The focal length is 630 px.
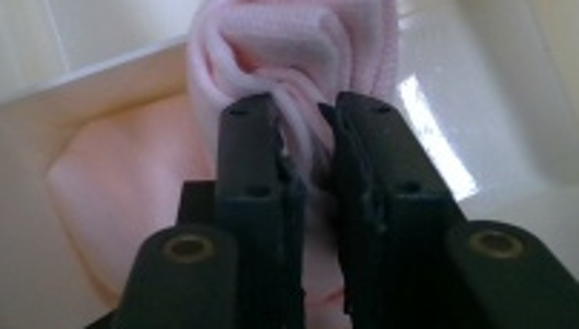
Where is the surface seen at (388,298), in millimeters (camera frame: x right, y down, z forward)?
(12, 16, 78)

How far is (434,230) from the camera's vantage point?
75mm

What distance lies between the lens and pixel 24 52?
145mm

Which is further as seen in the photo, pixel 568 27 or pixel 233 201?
pixel 568 27

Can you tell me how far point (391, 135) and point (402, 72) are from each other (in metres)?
0.079

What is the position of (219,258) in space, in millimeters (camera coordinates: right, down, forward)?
(-7, 10, 67)

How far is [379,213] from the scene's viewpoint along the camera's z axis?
0.077 m

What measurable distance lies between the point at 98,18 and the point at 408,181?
0.104 m

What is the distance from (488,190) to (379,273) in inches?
3.73

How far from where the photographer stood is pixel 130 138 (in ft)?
0.400

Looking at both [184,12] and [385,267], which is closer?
[385,267]

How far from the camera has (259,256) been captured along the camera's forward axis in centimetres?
7.5

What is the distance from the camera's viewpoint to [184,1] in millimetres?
154

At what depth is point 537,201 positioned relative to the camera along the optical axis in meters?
0.161

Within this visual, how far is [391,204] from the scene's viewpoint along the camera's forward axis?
0.074 metres

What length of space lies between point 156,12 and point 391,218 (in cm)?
10.1

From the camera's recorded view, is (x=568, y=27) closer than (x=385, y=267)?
No

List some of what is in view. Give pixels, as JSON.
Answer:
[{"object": "pink cloth", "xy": [296, 38]}]
